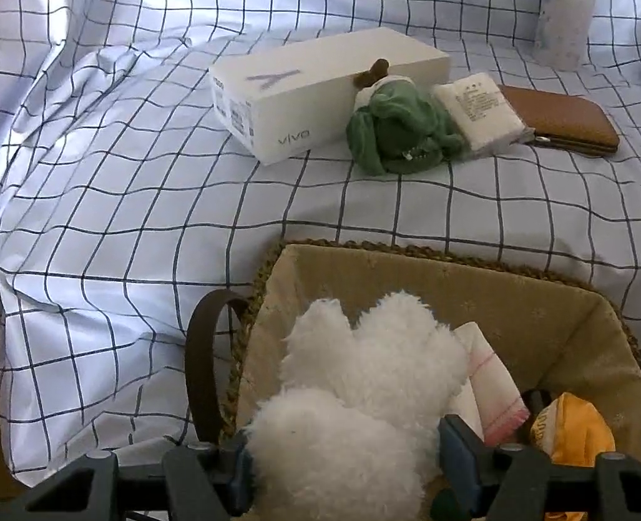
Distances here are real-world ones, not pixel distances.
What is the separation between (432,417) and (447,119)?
0.233 metres

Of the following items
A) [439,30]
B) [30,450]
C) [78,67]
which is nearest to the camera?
[30,450]

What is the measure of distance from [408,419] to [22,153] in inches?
16.02

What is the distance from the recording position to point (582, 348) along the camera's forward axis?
27.0 cm

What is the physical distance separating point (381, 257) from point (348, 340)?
134 mm

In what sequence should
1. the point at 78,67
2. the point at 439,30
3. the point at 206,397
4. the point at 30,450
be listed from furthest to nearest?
the point at 439,30
the point at 78,67
the point at 30,450
the point at 206,397

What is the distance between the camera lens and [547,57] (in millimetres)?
460

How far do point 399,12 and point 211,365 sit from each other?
19.62 inches

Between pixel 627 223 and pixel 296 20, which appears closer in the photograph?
pixel 627 223

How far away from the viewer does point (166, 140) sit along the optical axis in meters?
0.367

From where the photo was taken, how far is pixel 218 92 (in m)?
0.345

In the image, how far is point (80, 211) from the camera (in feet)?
1.042

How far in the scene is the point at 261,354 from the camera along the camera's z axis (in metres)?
0.227

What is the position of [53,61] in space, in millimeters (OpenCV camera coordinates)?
(-264, -201, 372)

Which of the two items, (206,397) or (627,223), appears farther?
(627,223)

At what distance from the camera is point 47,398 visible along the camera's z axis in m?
0.286

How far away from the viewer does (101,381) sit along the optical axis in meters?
0.308

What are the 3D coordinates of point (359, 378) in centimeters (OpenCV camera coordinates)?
(1.1, 3.4, 13.2)

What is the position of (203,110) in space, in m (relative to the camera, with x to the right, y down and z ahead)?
(-0.106, -0.136, 0.396)

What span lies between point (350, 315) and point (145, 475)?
20.9cm

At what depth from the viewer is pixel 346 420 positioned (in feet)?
0.379

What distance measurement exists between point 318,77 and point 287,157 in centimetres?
6.3

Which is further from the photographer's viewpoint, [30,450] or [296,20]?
[296,20]
